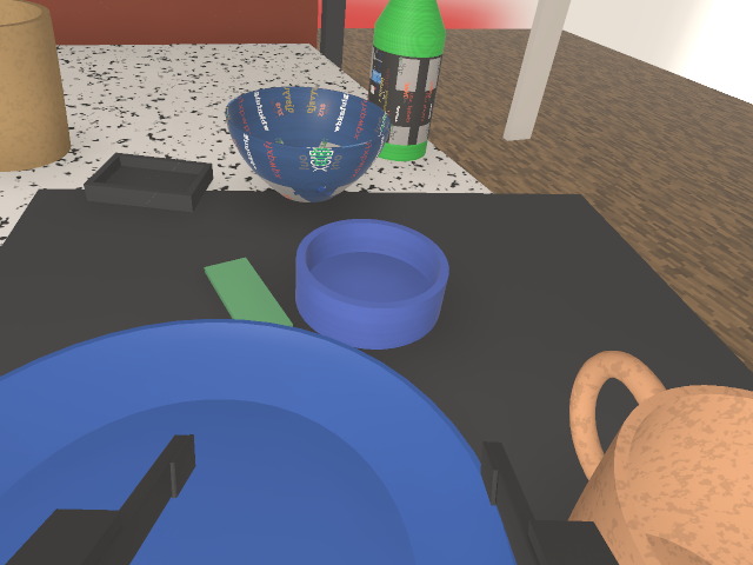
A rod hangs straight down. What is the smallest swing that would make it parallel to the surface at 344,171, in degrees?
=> approximately 24°
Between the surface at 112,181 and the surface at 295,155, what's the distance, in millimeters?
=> approximately 142 mm
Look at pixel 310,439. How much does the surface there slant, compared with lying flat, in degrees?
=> approximately 0°
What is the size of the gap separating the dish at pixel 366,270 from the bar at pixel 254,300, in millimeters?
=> approximately 8 mm
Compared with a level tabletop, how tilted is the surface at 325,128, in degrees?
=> approximately 59°
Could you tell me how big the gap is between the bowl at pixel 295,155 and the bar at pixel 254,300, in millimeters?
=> approximately 62 mm
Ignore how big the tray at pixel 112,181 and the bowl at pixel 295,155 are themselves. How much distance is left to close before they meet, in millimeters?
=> approximately 28 mm
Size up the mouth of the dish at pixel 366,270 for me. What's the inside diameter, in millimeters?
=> approximately 74 mm
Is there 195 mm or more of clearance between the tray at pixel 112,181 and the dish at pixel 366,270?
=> no
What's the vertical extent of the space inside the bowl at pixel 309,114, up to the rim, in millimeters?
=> approximately 52 mm
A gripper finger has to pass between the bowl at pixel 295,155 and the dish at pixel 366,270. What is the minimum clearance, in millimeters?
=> approximately 42 mm
